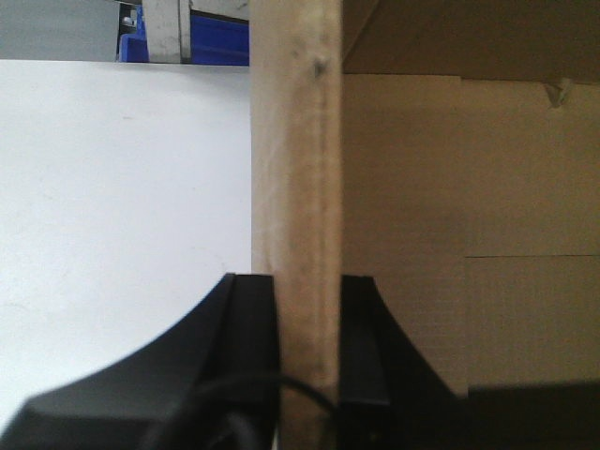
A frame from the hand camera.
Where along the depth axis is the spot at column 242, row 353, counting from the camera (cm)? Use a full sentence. The depth of the spot at column 242, row 353 is 8.2 centimeters.
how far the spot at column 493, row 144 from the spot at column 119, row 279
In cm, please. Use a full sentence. The direct distance between the spot at column 493, row 144 and the spot at column 119, row 279 works out to 41.2 centimeters.
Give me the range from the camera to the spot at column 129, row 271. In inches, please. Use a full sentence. The spot at column 129, row 271 appears at a camera distance of 21.0 inches.
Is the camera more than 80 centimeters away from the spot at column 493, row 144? no
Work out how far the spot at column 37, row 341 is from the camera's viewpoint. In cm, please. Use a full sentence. Relative to the camera, the spot at column 37, row 341 sits at a depth of 48.7 centimeters.
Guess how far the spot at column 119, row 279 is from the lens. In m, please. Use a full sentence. Measured from the camera, the spot at column 119, row 279 is 0.528 meters away.
